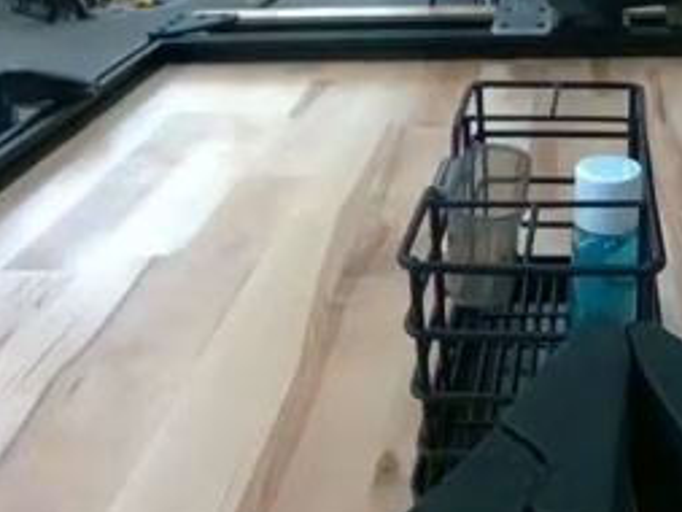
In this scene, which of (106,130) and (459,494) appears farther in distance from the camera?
(106,130)

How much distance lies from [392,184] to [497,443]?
525mm

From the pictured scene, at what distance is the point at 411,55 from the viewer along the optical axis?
796 mm

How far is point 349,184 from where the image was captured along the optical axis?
60.1 centimetres

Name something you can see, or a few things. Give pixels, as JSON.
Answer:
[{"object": "toothbrushing station", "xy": [486, 286]}]

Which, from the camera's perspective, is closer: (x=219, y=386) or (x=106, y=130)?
(x=219, y=386)

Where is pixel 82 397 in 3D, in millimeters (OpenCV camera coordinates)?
(-118, 66, 455)

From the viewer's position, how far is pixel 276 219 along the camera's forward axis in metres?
0.57

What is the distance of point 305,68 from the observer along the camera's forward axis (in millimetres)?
809

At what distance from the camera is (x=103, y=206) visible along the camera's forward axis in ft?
2.01

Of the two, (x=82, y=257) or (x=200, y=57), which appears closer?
(x=82, y=257)

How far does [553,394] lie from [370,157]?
561mm

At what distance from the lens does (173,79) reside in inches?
32.30

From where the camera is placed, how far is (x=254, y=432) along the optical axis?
0.42 meters

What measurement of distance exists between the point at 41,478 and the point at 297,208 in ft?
0.75

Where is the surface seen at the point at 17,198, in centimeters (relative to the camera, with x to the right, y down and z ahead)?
(-20.8, -4.0, 64.0)

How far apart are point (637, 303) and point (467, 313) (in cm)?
10.5

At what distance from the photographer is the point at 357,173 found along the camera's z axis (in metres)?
0.62
